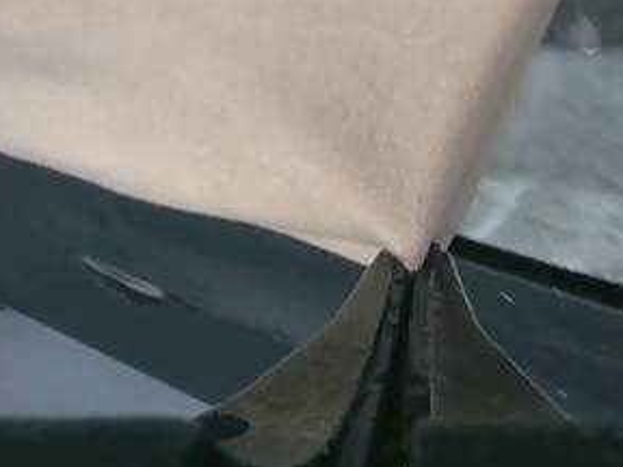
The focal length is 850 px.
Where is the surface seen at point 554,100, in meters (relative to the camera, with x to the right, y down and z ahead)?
(0.067, -0.037, 0.227)

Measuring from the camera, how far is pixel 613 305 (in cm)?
24.4

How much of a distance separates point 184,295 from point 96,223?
0.184 ft

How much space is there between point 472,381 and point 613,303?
173 mm

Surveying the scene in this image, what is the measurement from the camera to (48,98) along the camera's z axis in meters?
0.241

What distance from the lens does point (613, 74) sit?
0.212 m

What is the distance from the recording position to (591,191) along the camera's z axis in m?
0.232

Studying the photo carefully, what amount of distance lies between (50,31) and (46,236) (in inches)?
8.01

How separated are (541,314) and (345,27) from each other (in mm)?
111

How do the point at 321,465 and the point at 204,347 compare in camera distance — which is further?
the point at 204,347

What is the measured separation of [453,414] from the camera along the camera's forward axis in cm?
7.8

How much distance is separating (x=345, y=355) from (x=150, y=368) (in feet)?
1.106

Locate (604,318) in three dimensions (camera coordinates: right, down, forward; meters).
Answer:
(0.087, 0.026, 0.246)

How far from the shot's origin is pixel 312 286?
0.324m

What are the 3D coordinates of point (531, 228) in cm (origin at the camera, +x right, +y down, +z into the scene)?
(6.6, -0.1, 25.1)

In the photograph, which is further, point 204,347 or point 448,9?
point 204,347

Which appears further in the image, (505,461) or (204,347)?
(204,347)

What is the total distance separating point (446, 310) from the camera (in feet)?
0.364

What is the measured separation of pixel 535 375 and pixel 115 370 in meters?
0.242

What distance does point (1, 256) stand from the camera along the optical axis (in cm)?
47.1

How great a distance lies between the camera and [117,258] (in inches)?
15.72

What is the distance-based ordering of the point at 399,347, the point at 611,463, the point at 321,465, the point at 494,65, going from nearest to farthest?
the point at 611,463 < the point at 321,465 < the point at 399,347 < the point at 494,65

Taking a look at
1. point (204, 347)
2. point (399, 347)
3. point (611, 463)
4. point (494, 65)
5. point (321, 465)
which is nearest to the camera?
point (611, 463)
